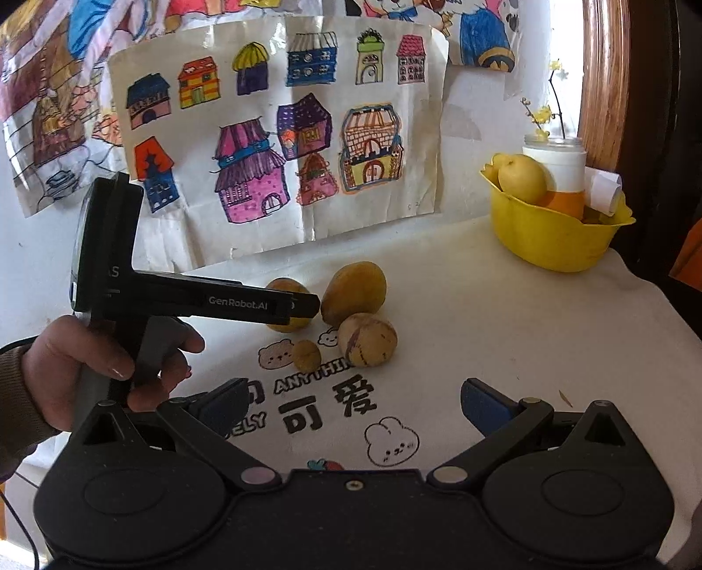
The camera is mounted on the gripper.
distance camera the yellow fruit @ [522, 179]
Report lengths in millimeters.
It's 292 mm away.
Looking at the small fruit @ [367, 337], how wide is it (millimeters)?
roughly 50 mm
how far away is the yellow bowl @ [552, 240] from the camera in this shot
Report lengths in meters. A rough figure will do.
Around 0.32 m.
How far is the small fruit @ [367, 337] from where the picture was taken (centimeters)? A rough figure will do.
Depth: 27 cm.
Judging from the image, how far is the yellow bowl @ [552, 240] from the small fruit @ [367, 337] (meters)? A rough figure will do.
Around 0.24 m.
